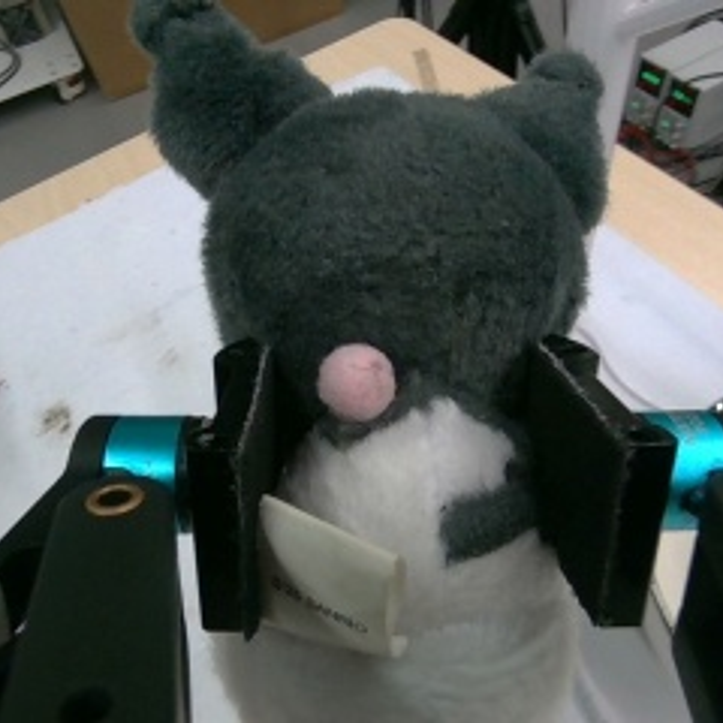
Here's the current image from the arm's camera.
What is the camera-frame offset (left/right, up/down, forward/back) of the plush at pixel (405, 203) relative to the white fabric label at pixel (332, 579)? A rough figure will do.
1 cm right; 5 cm up; 1 cm forward
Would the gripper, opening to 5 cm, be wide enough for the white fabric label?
Yes
